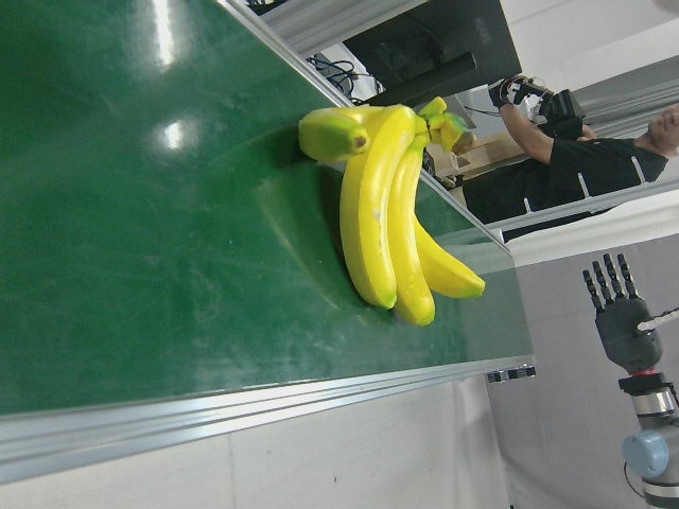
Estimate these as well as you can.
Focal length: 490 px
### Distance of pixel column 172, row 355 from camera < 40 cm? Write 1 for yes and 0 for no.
1

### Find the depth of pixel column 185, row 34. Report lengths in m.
That's 0.28 m.

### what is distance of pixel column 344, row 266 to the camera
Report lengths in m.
0.40 m from the camera.

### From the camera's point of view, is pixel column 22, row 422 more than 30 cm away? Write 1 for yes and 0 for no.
0

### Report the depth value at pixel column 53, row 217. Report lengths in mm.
The depth is 185 mm.

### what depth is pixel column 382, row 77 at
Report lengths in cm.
That's 117 cm.

